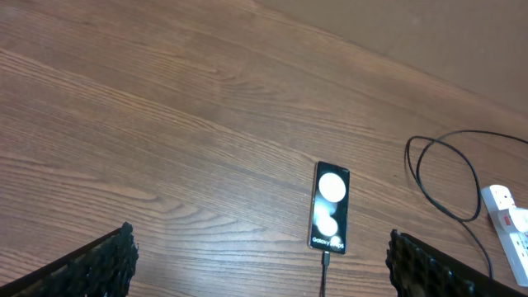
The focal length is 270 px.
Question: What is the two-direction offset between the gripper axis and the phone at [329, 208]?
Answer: Right 11.8 cm, down 24.1 cm.

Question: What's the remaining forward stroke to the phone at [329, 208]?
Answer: About 32.3 cm.

